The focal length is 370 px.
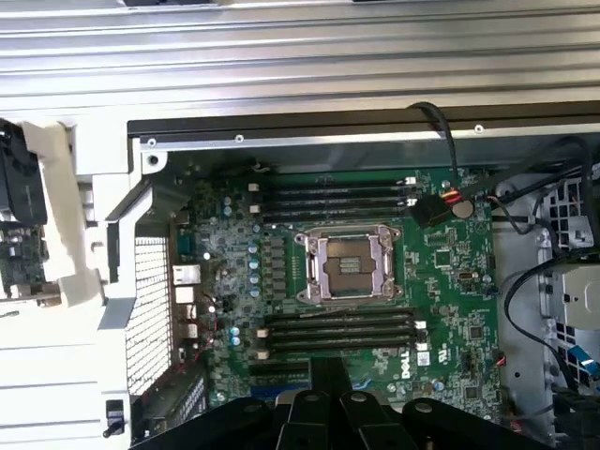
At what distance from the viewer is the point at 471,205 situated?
14.16 inches

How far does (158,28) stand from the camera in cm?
38.4

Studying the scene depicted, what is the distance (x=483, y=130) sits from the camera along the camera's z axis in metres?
0.213

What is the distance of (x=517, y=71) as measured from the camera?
38.1cm

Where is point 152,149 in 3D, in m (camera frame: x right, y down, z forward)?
(-0.085, -0.046, 0.212)

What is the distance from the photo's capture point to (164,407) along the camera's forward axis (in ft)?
0.864

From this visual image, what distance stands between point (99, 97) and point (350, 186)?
276mm

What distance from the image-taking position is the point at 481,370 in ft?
1.174

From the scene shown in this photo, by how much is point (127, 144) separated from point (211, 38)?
231 millimetres

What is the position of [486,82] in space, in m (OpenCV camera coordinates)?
(0.194, -0.153, 0.380)

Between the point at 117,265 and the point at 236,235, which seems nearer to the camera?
the point at 117,265

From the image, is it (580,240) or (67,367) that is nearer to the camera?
(580,240)

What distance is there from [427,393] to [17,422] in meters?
0.413

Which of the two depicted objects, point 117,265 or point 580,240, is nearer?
point 117,265

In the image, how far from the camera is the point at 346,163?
13.02 inches

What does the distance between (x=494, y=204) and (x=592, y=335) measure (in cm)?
14.0

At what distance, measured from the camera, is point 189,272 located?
1.085 ft
